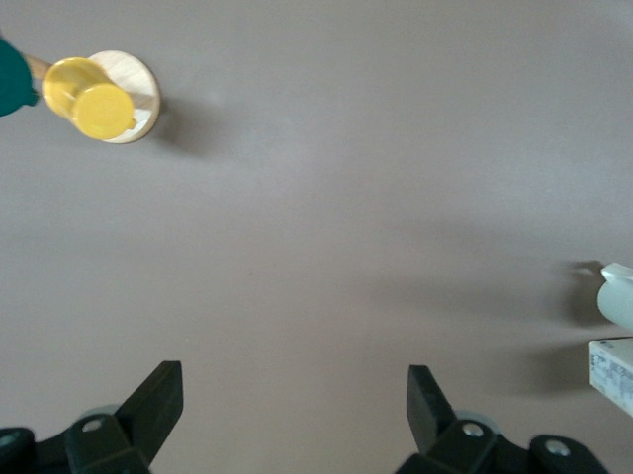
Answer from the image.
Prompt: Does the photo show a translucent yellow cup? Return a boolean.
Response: True

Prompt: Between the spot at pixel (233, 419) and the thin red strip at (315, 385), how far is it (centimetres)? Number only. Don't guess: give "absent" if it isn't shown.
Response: absent

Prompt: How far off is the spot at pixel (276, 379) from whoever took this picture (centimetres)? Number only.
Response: 61.6

